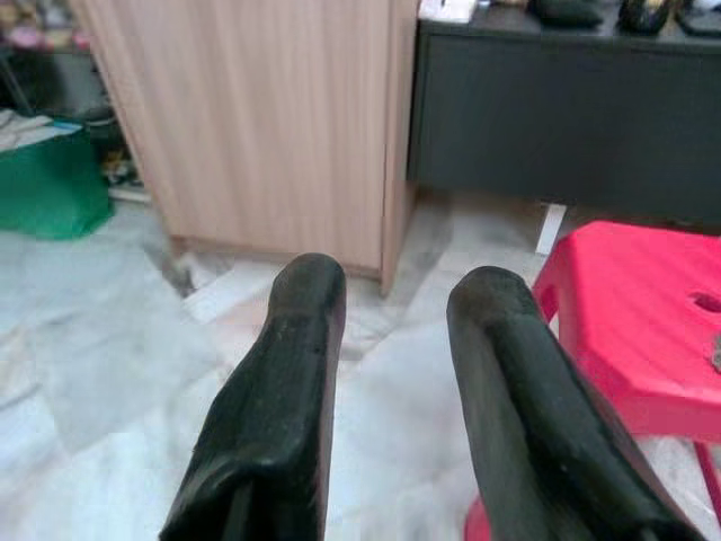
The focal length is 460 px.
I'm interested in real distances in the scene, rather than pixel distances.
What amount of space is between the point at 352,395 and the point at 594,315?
55.7 cm

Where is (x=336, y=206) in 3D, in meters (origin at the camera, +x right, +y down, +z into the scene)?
(-0.056, -0.133, 0.967)

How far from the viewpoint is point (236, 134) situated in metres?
0.907

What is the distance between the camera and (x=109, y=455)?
83.2cm

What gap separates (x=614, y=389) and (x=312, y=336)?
1.438ft

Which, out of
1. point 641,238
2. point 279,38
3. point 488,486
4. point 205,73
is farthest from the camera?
point 205,73

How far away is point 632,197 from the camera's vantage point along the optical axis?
3.187ft

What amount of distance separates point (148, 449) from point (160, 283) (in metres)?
0.446

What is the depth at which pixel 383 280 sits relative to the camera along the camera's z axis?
1.075 meters

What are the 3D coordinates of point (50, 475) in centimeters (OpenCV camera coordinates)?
(-55.4, 36.3, 80.8)

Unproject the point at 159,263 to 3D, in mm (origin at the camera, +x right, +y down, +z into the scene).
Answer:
(-539, -18, 1212)

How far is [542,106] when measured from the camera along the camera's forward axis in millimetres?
891

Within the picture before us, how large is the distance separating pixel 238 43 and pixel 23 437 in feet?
2.699

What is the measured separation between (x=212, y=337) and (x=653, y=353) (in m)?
0.857

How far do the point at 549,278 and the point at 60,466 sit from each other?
2.917ft

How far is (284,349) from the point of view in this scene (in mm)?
68

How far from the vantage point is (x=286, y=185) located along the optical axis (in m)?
0.962

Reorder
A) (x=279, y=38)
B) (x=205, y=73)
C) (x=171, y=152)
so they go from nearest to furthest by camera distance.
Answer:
(x=279, y=38)
(x=205, y=73)
(x=171, y=152)

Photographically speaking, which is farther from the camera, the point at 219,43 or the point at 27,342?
the point at 27,342

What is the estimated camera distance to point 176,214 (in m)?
1.104

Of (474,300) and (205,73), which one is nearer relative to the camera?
(474,300)

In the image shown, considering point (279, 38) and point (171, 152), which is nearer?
point (279, 38)

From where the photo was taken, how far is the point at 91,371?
0.959 meters
